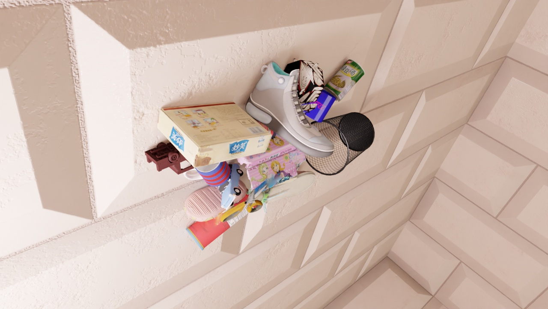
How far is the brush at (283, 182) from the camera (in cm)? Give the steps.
Edge pixels: (250, 188), (297, 178)
Actual size parallel to the image plane ~ 15.0 cm
Size in pixels = sqrt((297 - 250)**2 + (188 - 178)**2) = 48 px
Focal length ~ 390 px
Depth = focal length * actual size / size in pixels = 390 * 15.0 / 48 = 121.9 cm
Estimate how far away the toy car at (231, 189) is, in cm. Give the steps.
Edge pixels: (239, 165), (224, 208)
Actual size parallel to the image plane ~ 12.5 cm
Size in pixels = sqrt((239 - 224)**2 + (208 - 165)**2) = 46 px
Depth = focal length * actual size / size in pixels = 390 * 12.5 / 46 = 106.0 cm
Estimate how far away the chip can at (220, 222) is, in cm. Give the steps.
Edge pixels: (192, 238), (253, 194)
Actual size parallel to the image plane ~ 22.7 cm
Size in pixels = sqrt((253 - 192)**2 + (238 - 194)**2) = 75 px
Depth = focal length * actual size / size in pixels = 390 * 22.7 / 75 = 118.0 cm
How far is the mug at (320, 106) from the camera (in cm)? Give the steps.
Edge pixels: (330, 94), (311, 119)
Actual size parallel to the image plane ~ 9.6 cm
Size in pixels = sqrt((330 - 311)**2 + (119 - 94)**2) = 31 px
Depth = focal length * actual size / size in pixels = 390 * 9.6 / 31 = 120.8 cm
